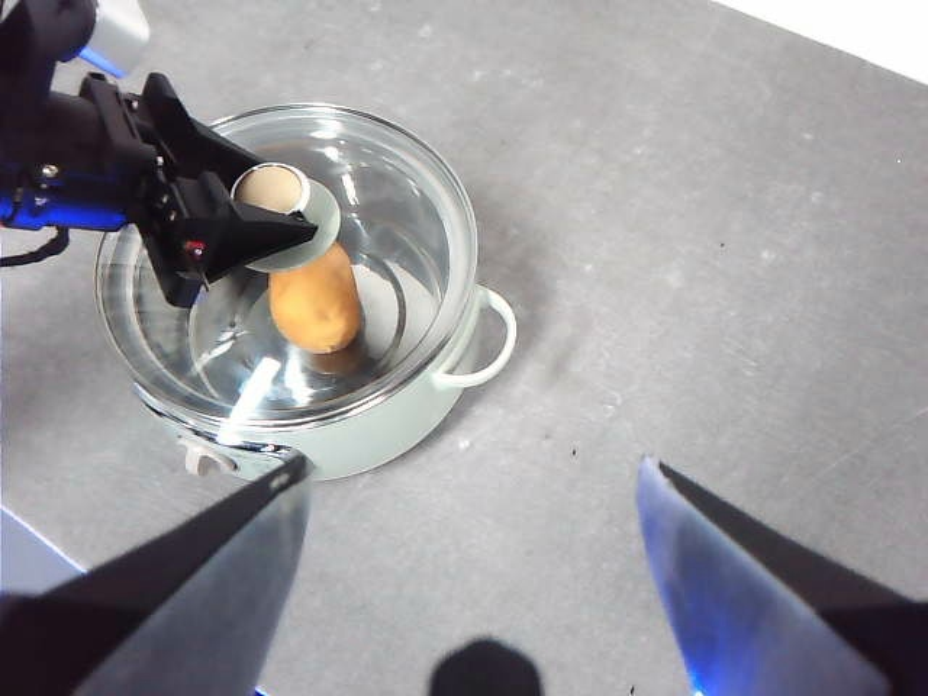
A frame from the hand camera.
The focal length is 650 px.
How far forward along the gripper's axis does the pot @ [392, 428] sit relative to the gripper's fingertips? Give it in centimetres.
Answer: Around 25.8 centimetres to go.
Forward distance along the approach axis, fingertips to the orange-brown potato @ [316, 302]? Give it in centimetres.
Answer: The orange-brown potato @ [316, 302]: 31.0 centimetres.
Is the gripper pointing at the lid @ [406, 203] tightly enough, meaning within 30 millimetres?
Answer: no
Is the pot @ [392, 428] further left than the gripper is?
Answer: yes
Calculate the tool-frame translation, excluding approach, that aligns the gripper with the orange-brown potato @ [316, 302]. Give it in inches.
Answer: You'd move 4.2 inches left and 2.4 inches down.
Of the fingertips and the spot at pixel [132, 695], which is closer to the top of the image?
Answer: The fingertips are nearer the top of the image than the spot at pixel [132, 695].
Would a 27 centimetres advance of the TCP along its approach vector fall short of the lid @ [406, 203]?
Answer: yes
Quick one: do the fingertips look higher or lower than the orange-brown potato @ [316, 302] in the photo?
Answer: In the photo, the fingertips appear lower than the orange-brown potato @ [316, 302].
